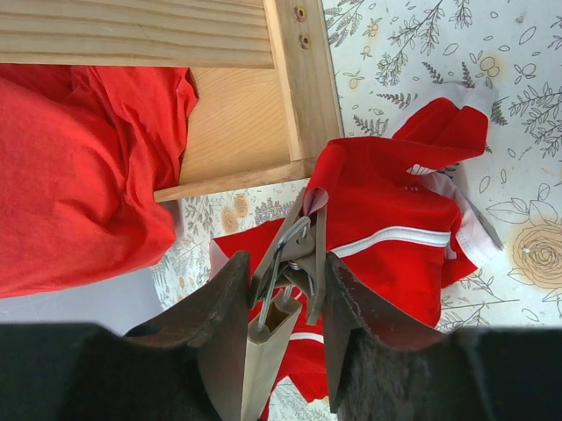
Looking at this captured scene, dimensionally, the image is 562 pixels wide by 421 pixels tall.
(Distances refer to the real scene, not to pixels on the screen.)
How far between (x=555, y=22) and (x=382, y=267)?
6.50 inches

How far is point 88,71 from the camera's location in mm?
598

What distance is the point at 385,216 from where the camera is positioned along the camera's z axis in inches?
8.26

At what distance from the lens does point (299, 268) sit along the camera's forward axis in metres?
0.140

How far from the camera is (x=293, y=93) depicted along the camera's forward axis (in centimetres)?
29.7

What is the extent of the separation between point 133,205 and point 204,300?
21.98 inches

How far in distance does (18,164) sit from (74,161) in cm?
6.9

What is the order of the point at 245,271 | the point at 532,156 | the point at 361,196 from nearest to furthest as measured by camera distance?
the point at 245,271, the point at 361,196, the point at 532,156

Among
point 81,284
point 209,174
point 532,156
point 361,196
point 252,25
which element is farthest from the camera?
point 81,284

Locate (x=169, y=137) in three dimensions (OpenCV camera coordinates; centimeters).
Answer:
(-16.1, -10.6, 55.5)

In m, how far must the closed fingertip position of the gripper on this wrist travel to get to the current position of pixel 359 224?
0.069

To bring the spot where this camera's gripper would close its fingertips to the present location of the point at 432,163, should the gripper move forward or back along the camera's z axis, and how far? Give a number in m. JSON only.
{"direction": "forward", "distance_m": 0.062}

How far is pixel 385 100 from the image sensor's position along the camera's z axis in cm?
29.5

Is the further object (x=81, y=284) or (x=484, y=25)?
(x=81, y=284)

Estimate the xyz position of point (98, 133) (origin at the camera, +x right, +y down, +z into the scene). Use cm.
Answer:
(-27.5, -11.6, 57.8)

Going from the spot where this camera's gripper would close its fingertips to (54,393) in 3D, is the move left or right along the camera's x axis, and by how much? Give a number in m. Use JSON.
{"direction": "left", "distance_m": 0.020}

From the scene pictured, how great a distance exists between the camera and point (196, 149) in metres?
0.530

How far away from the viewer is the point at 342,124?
33.2 centimetres

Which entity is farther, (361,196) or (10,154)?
(10,154)

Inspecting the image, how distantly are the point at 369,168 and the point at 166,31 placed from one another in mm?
163

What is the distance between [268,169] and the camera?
33.9 cm

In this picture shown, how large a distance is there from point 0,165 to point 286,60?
18.14 inches

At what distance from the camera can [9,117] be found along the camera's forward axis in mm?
531

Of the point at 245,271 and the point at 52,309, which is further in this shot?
the point at 52,309

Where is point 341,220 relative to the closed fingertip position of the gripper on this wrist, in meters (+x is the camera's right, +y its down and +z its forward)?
(0.029, -0.014, 0.048)

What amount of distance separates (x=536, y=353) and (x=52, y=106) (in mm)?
645

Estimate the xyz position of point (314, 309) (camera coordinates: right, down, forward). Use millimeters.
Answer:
(12, 35, 135)
